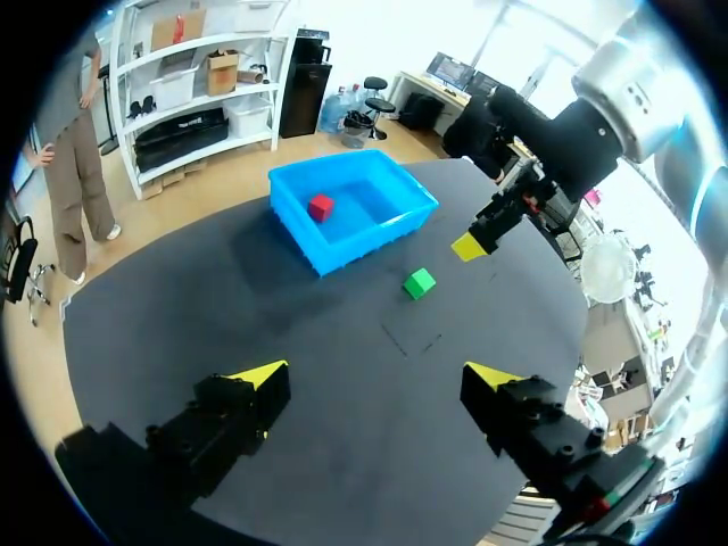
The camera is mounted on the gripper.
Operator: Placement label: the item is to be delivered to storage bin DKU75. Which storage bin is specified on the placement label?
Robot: The placement label specifies storage bin DKU75.
Operator: From the camera, how far is the box at (353,211)?
Robot: 39.9 cm
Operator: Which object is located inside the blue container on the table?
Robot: A red cube is inside the blue container.
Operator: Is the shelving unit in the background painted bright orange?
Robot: No, the shelving unit in the background is white.
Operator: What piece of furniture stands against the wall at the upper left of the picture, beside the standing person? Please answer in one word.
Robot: Shelf
